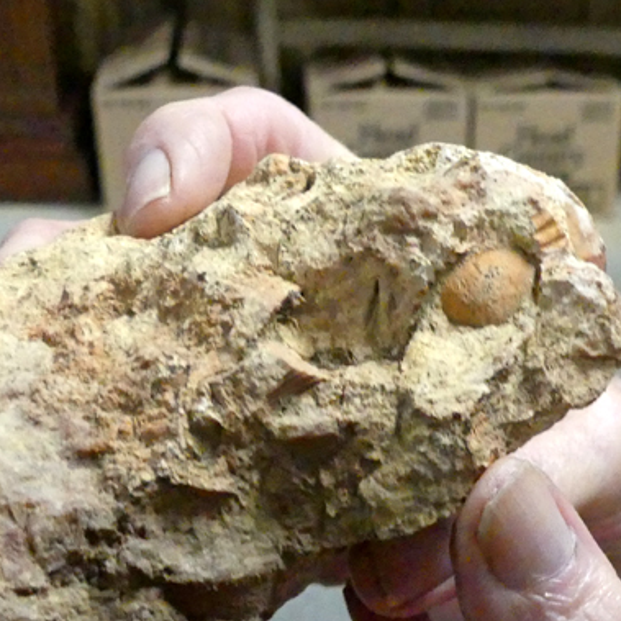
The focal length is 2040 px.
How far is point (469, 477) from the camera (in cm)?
39.4
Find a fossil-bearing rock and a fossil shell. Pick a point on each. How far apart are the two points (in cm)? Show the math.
Fossil-bearing rock: pixel (189, 428), depth ≈ 38.9 cm
Fossil shell: pixel (487, 289), depth ≈ 39.4 cm
Offset in the image plane ≈ 6.3 cm
Depth offset = 39.4 - 38.9 = 0.5 cm
Distance = √(offset in the image plane² + depth offset²) = √(6.3² + 0.5²) = 6.3 cm
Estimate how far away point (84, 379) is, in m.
0.396
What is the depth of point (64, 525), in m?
0.385
